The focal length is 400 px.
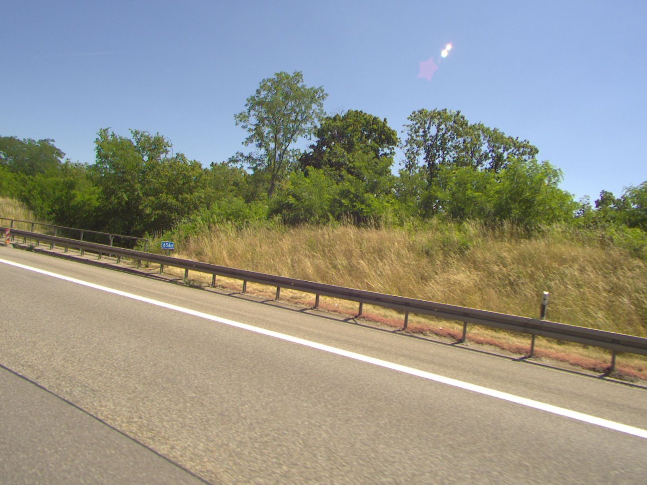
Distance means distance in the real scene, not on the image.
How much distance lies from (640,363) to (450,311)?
3738mm

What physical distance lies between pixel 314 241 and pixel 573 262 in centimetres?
862

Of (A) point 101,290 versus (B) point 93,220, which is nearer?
(A) point 101,290

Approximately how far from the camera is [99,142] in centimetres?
3747

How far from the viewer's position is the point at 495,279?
468 inches

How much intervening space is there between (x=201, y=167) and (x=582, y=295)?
38.2 meters

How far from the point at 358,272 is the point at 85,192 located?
43076mm

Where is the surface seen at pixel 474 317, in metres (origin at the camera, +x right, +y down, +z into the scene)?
(3.26, 1.57, 8.60)

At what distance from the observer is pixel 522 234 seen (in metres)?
15.6

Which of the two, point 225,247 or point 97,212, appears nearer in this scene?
point 225,247

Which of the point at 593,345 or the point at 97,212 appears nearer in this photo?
the point at 593,345

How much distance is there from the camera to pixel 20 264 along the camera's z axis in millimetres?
12826

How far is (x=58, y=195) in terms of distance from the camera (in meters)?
35.0

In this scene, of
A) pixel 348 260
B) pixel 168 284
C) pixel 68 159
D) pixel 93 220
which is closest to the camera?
pixel 168 284

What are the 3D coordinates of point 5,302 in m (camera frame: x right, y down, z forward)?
(-5.67, 1.03, 7.06)

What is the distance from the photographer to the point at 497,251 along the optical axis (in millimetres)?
12786

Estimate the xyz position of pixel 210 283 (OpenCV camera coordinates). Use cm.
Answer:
(-377, 134, 1329)

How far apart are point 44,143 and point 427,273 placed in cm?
6211

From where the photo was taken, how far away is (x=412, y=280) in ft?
37.8

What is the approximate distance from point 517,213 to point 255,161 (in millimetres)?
20417

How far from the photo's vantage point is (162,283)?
12.8 metres

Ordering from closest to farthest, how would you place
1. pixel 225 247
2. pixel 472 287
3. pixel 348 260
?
pixel 472 287, pixel 348 260, pixel 225 247

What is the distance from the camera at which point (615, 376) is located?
23.7ft
